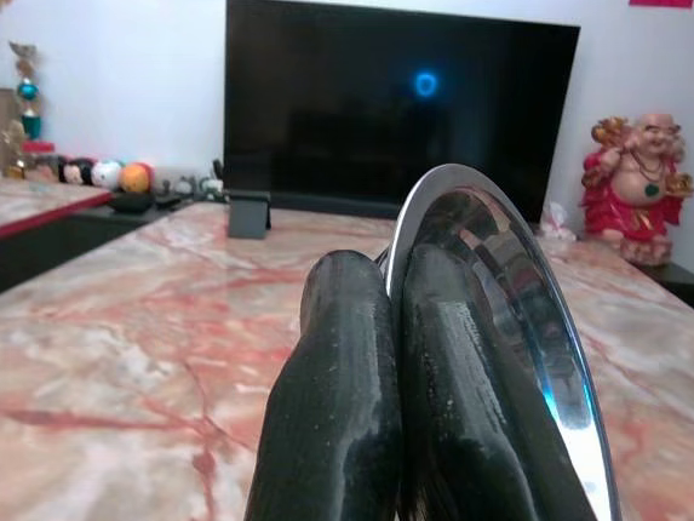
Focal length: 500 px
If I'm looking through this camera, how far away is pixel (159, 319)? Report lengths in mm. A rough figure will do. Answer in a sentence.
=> The camera is 534 millimetres from pixel (159, 319).
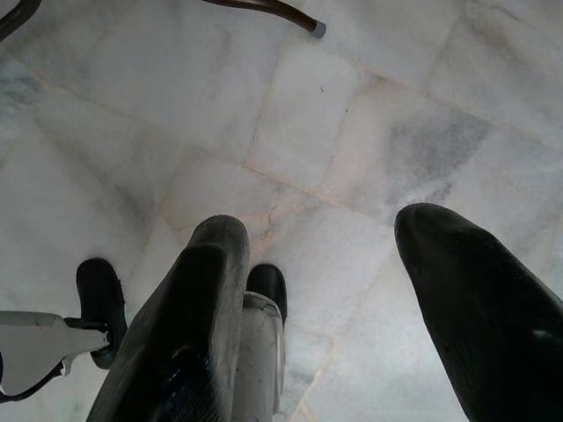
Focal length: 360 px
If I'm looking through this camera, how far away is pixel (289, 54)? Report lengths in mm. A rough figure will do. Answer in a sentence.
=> The camera is 652 millimetres from pixel (289, 54).
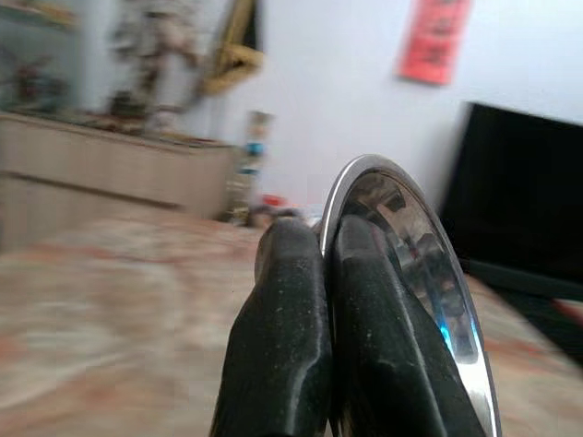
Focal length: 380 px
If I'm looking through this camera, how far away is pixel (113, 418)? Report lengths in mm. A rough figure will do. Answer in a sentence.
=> The camera is 307 millimetres from pixel (113, 418).
